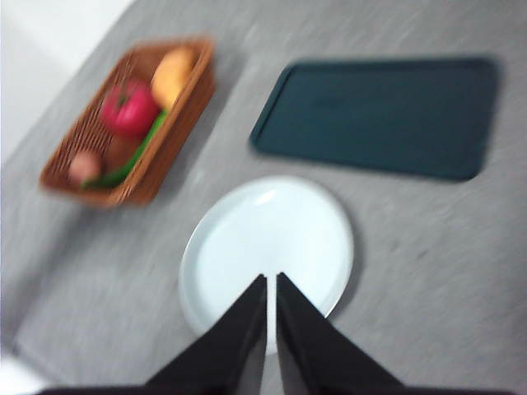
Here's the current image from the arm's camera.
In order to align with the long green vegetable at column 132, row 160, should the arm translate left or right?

left

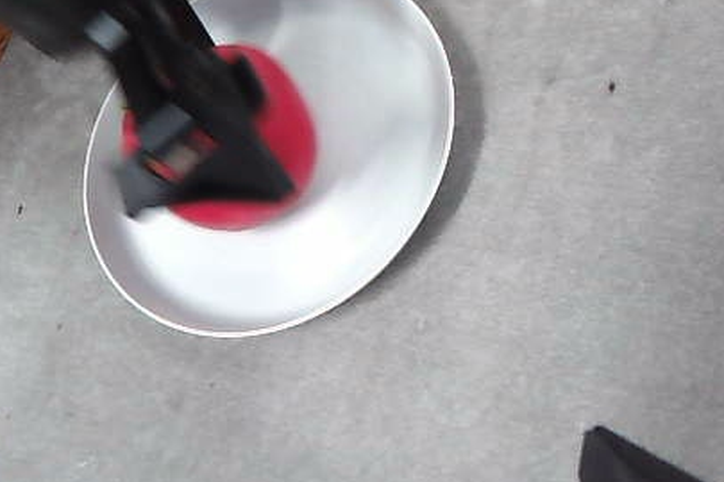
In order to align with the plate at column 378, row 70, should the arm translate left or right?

right

